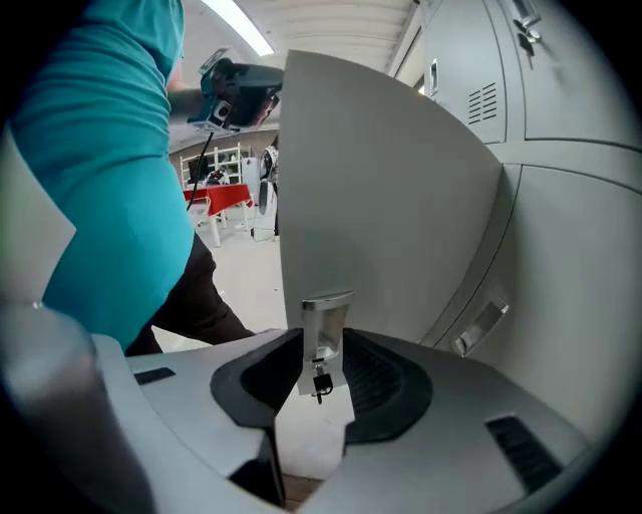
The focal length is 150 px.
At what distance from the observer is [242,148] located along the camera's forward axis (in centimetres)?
424.5

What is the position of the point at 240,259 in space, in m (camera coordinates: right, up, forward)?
(-1.004, -0.038, 1.693)

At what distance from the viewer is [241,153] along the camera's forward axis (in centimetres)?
431.8

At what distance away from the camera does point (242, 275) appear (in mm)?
1464

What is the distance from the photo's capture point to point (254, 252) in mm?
1839

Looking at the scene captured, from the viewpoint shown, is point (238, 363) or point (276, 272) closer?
point (238, 363)

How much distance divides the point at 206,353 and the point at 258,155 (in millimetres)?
5955

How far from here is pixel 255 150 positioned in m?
4.29

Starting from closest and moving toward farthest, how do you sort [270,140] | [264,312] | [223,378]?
[223,378] < [264,312] < [270,140]

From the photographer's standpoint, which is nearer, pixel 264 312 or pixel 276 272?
pixel 264 312

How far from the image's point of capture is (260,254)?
1.81 metres

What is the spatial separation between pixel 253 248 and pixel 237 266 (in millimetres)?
412

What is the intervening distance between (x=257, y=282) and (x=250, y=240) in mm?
960

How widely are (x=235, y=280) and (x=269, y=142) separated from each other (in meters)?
5.00

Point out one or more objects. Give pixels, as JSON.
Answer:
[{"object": "open locker door", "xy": [381, 202]}]

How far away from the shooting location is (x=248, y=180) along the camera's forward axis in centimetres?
424.8

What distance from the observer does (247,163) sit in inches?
160.33

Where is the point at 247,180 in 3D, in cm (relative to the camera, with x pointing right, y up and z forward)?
(-243.8, 244.9, 425.1)
